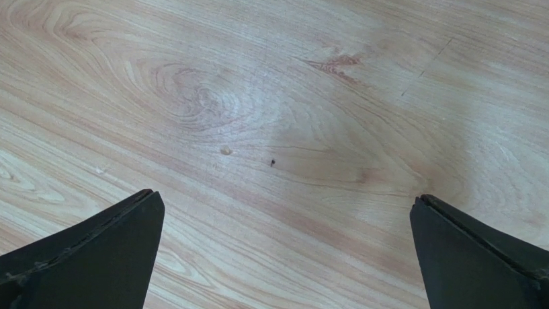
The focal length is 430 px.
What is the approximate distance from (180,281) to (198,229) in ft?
0.11

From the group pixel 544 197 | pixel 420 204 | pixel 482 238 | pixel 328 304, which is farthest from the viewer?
pixel 328 304

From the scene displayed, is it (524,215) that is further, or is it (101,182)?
(101,182)

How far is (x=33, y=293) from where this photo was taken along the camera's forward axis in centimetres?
7.8

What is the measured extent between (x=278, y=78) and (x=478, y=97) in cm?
8.9

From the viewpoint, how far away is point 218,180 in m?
0.22

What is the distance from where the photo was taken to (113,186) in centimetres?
23.7

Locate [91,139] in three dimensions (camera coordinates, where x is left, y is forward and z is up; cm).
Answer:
(9.8, 23.5, 0.8)

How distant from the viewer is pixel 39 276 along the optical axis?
8.1 cm

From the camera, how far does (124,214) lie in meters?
0.12

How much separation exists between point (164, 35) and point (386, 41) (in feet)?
0.35

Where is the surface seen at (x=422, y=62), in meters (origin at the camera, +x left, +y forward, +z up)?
(-0.064, 0.186, 0.040)

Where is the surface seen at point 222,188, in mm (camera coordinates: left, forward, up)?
(26, 221, -17)

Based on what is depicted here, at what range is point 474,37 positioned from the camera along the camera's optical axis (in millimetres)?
179

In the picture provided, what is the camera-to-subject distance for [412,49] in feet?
0.61

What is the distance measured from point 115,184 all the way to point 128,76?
0.193 ft

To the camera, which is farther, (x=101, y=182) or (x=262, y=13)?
(x=101, y=182)

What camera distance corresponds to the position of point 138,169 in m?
0.23

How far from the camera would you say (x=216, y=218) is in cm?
22.6

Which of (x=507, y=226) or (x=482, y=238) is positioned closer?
(x=482, y=238)

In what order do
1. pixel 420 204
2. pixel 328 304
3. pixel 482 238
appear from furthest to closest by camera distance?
pixel 328 304 > pixel 420 204 > pixel 482 238

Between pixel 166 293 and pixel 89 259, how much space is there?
0.507ft

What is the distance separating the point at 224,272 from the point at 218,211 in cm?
3.4
